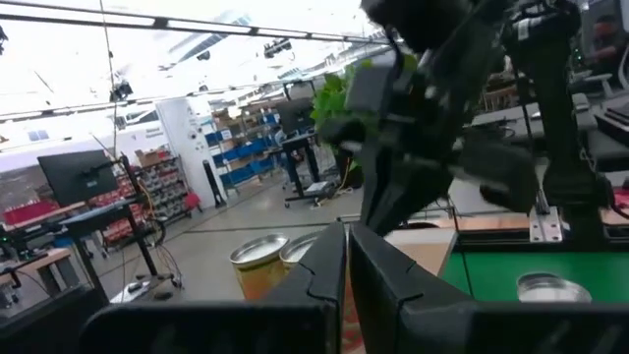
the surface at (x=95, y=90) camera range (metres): 4.70
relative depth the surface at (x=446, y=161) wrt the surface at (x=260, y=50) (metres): -5.02
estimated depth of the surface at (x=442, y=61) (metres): 0.24
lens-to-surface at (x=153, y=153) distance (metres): 5.24
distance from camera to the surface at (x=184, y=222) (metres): 5.30
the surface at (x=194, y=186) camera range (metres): 5.53
